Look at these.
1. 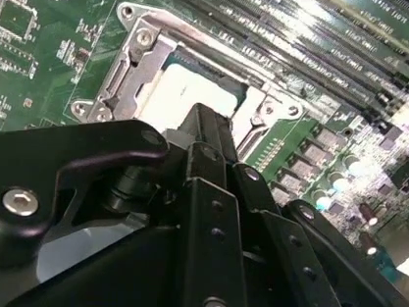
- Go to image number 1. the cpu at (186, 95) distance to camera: 191 mm
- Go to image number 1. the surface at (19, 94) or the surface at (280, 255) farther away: the surface at (19, 94)
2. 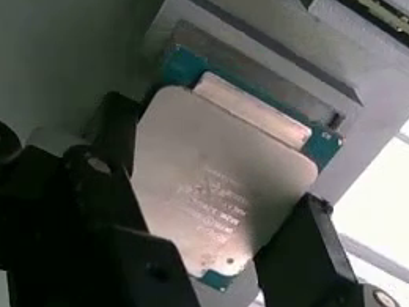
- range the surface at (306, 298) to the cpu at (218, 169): 35 mm
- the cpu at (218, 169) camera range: 142 mm
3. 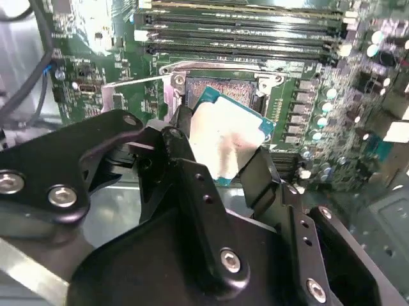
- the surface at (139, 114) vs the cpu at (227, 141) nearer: the cpu at (227, 141)
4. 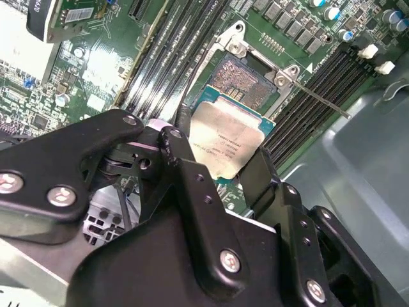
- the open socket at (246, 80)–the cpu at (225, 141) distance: 85 mm
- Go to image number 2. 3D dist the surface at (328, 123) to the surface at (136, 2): 57 mm
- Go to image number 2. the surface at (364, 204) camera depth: 194 mm
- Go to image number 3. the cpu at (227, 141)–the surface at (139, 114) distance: 115 mm
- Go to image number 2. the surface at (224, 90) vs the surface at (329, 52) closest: the surface at (224, 90)
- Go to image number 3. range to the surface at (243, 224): 88 mm
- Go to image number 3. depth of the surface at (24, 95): 172 mm
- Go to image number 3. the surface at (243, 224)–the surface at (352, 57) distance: 187 mm
